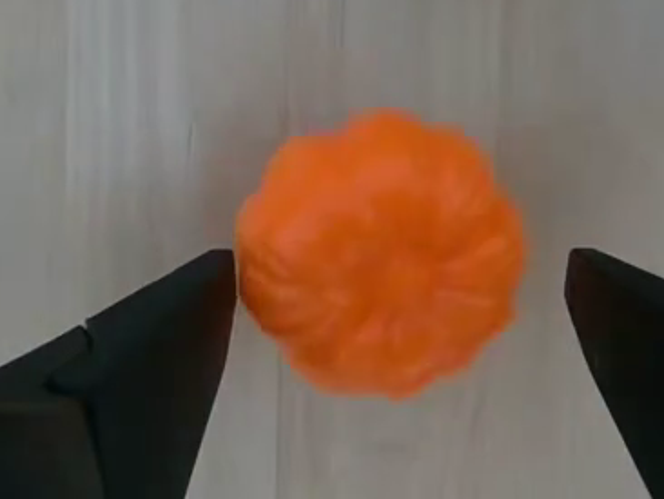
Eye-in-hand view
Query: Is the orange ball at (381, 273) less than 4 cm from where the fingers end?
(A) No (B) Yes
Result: (B)
